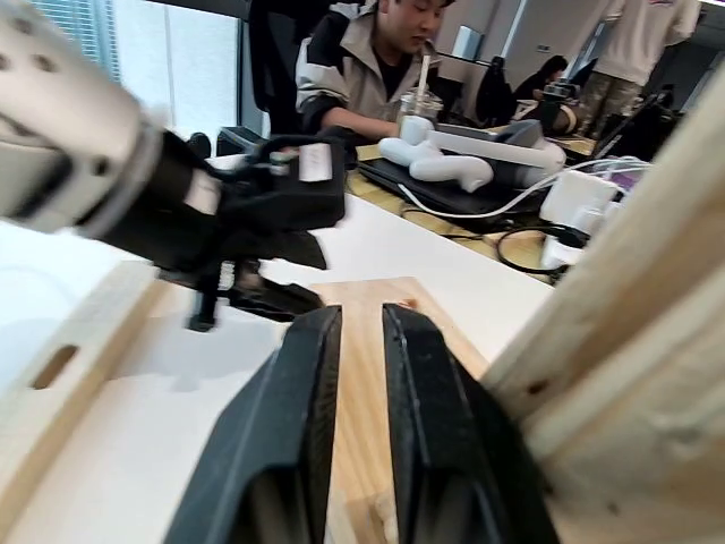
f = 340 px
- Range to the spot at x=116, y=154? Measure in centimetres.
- About 13.1 centimetres
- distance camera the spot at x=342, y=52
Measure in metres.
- About 0.967 metres
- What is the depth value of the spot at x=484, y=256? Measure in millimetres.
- About 443 millimetres
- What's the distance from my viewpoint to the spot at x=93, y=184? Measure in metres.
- About 0.130 metres
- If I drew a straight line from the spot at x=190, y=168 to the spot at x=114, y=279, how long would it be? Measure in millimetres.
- About 151 millimetres
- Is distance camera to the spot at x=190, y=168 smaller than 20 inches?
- Yep
